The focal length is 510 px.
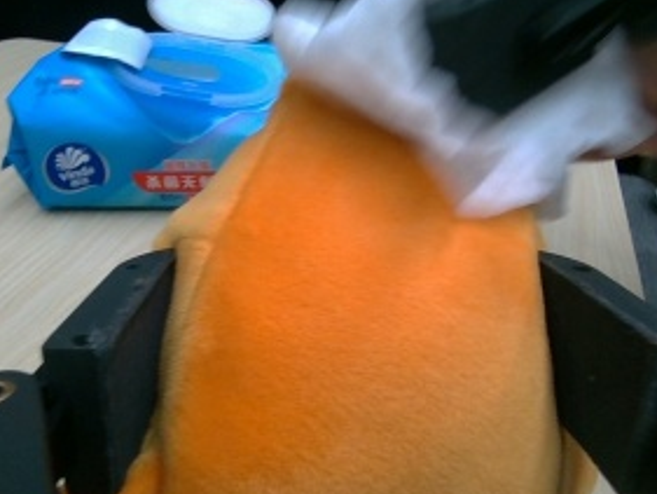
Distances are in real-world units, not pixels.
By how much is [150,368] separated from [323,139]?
0.153 feet

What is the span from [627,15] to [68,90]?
261 mm

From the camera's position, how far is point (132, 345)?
69 millimetres

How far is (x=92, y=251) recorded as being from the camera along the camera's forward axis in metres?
0.27

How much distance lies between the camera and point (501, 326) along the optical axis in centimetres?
7.7

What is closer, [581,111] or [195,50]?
[581,111]

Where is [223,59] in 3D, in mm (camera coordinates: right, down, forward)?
(-67, -118, 318)

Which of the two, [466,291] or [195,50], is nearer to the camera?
[466,291]

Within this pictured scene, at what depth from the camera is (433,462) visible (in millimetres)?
67

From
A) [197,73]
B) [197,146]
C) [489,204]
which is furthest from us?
[197,73]

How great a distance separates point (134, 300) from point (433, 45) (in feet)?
0.20

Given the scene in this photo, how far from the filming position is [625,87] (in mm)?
105

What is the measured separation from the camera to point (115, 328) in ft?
0.21

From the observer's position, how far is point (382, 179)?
0.09 meters

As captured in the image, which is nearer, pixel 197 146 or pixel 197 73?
pixel 197 146

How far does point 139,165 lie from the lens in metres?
0.27

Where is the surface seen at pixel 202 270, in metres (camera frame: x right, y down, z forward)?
(-0.020, 0.004, 0.080)

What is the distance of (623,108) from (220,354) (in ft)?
0.30

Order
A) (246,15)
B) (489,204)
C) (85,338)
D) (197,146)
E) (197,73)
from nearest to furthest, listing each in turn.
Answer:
1. (85,338)
2. (489,204)
3. (197,146)
4. (197,73)
5. (246,15)

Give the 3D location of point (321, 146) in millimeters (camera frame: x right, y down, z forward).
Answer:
(-1, -17, 87)

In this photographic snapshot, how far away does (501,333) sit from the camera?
76mm

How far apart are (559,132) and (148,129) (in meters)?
0.22

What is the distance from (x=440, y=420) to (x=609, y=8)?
0.241 ft
